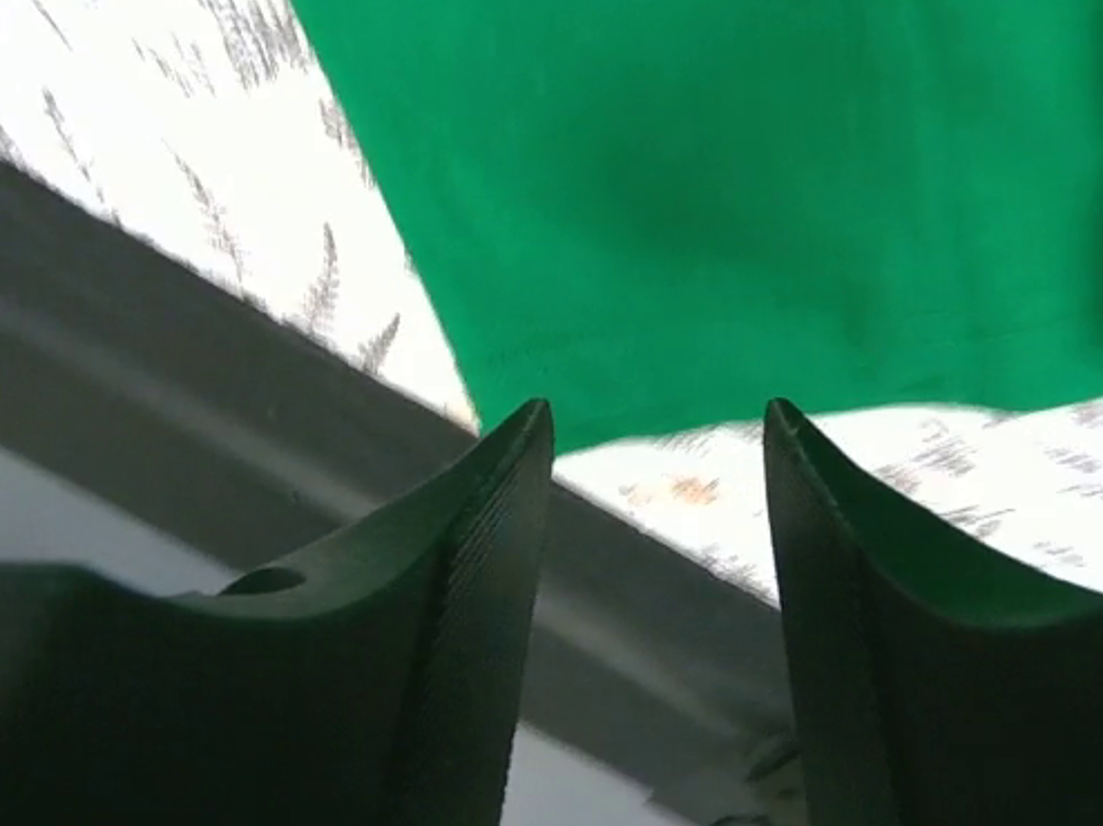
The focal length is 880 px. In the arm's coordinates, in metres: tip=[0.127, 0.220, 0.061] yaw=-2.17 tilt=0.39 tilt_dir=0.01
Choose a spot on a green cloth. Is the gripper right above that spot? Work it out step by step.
Green cloth: pixel (838, 83)
Spot straight below the gripper: (709, 279)
Error right in the image ≈ 0.023 m
Error up in the image ≈ 0.045 m
Image right, in the arm's axes = (cos(yaw), sin(yaw)) = (cos(-2.17), sin(-2.17)) = (-0.564, -0.826)
Image up, in the arm's axes = (-sin(yaw), cos(yaw)) = (0.826, -0.564)
Move = error right × image right + error up × image up = 0.023 × (-0.564, -0.826) + 0.045 × (0.826, -0.564) = (0.024, -0.044) m
Target = tip + move = (0.127, 0.220) + (0.024, -0.044) = (0.151, 0.176) m
Distance to move = √(0.024² + (-0.044)²) = 0.050 m
Lined up (within 0.02 m)? 0.050 ≥ 0.02, so no
